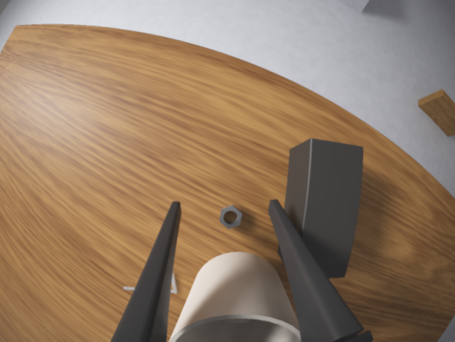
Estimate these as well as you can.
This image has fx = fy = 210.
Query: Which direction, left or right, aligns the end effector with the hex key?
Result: Left
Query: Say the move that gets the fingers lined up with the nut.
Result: Right 3 millimeters and down 31 millimeters
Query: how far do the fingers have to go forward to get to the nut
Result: 16 millimeters
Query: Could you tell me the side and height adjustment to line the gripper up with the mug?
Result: Right 4 millimeters and down 19 millimeters
